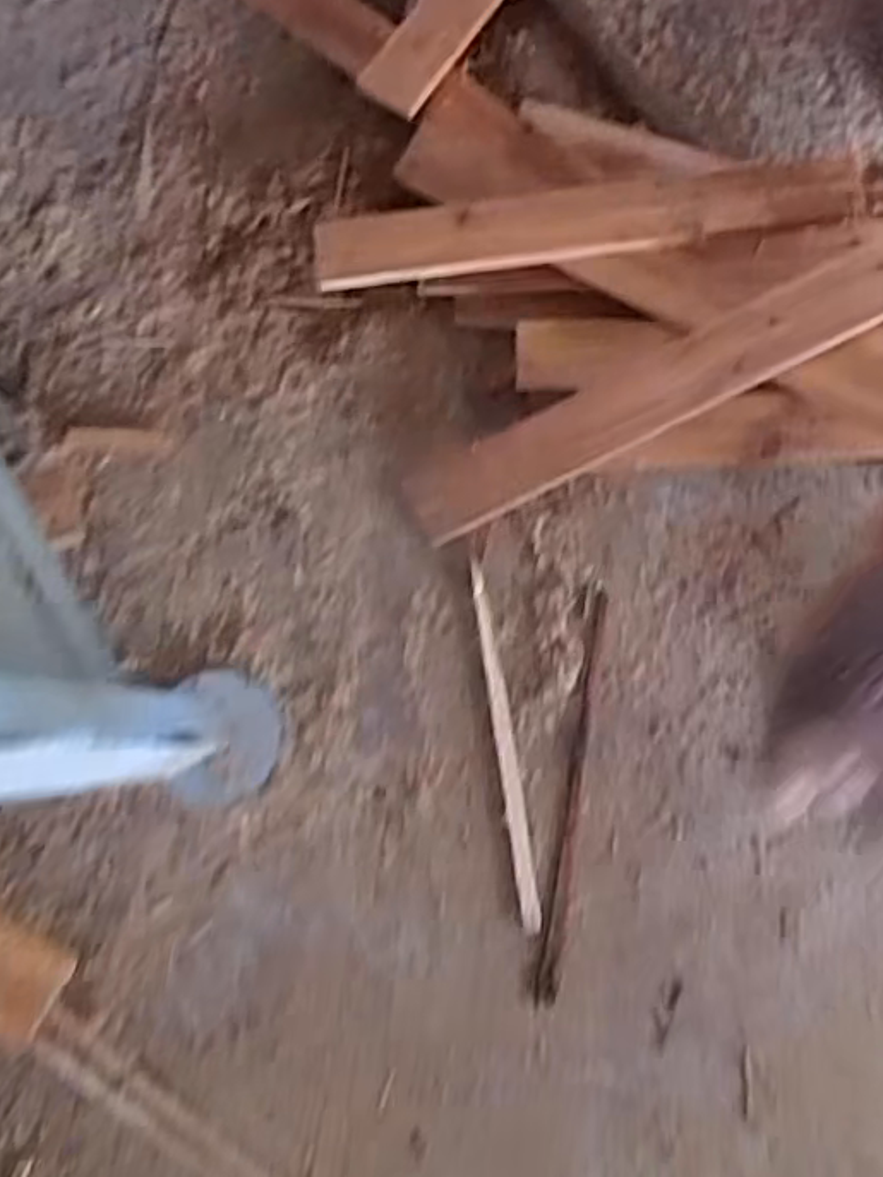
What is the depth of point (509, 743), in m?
0.846
